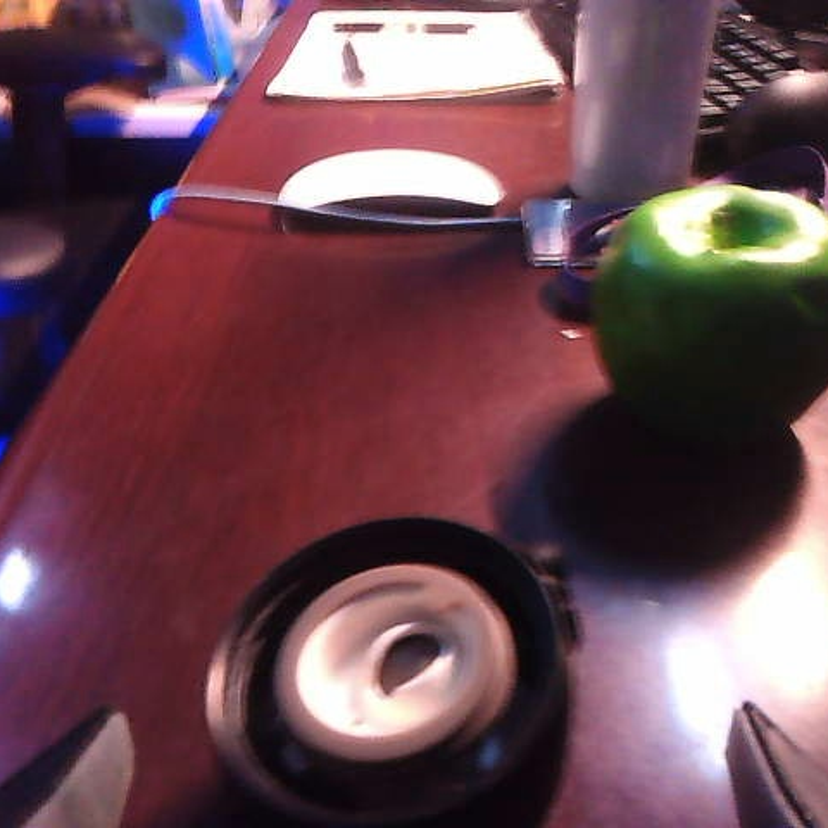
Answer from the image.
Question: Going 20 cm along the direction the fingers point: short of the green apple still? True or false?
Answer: false

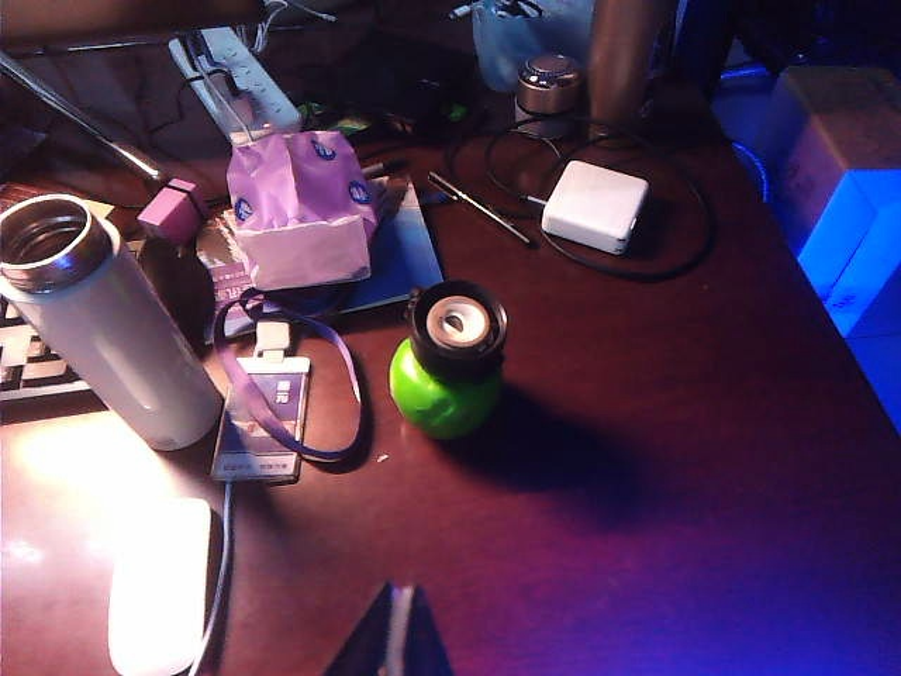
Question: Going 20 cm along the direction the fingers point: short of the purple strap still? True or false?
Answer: true

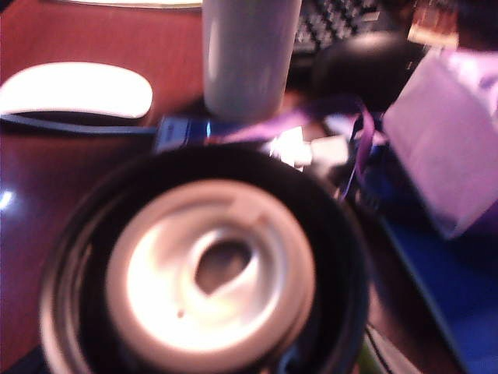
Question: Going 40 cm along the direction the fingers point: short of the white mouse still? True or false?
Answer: false

